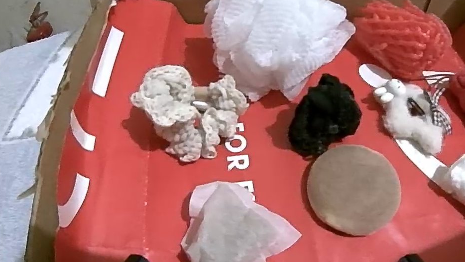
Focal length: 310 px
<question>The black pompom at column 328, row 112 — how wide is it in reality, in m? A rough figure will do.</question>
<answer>~0.05 meters</answer>
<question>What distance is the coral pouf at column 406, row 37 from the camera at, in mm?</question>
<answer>~200 millimeters</answer>
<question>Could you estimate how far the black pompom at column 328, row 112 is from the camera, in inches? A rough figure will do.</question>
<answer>~6 inches</answer>
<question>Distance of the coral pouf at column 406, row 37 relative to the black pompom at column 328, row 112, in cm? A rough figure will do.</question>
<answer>~11 centimeters</answer>
